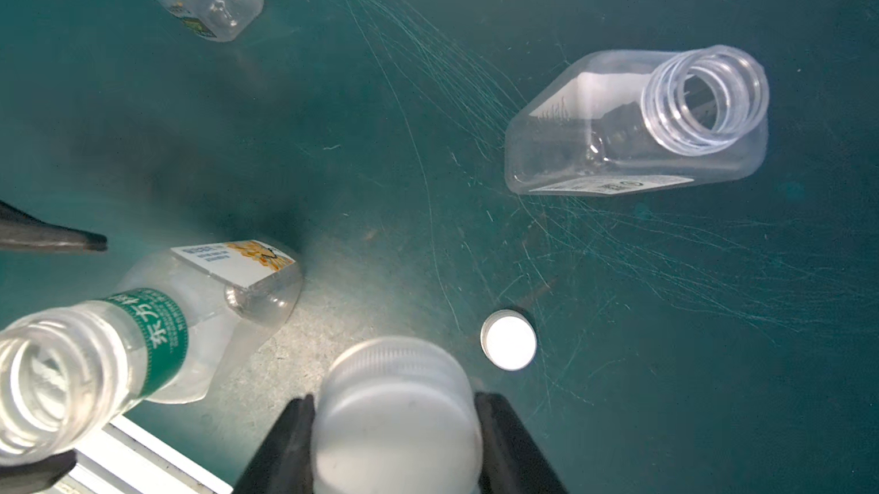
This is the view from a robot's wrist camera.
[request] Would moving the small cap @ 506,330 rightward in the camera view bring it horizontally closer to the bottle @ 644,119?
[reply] Yes.
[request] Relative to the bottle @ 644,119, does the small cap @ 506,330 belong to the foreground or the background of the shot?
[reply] The background.
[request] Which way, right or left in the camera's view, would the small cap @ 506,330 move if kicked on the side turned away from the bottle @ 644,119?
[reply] Right.
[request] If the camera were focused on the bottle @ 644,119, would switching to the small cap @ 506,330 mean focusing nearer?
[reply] No.
